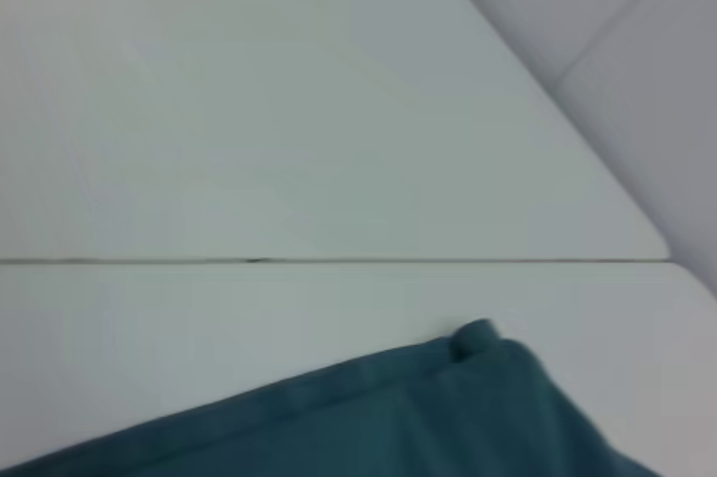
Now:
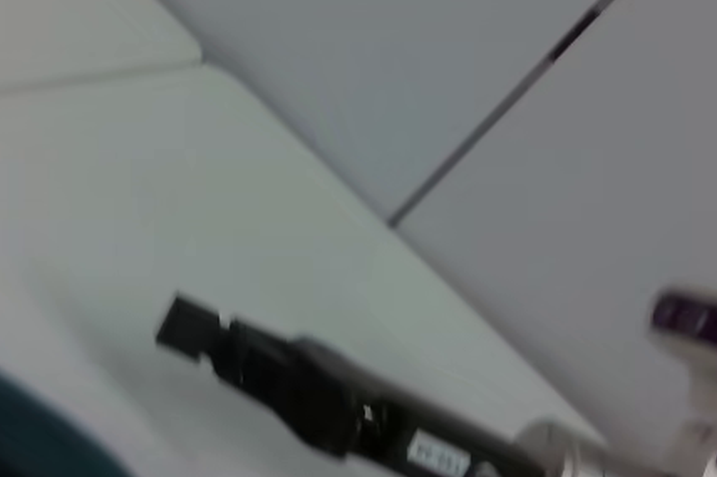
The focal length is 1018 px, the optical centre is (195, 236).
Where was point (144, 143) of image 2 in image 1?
[624, 328]
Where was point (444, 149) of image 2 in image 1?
out of view
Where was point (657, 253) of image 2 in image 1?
out of view
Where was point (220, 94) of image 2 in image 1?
[689, 294]
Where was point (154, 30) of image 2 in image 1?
[628, 223]
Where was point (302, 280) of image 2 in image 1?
out of view
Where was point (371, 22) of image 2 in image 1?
out of view
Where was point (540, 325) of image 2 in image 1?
out of view
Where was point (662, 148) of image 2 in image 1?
out of view
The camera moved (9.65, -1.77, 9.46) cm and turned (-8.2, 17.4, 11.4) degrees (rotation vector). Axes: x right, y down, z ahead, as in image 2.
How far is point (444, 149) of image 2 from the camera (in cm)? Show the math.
Same point in image 1: out of view, so can't triangulate
Depth ≈ 72.3 cm
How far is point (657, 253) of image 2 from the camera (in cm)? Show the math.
Same point in image 1: out of view, so can't triangulate
Depth ≈ 66.3 cm
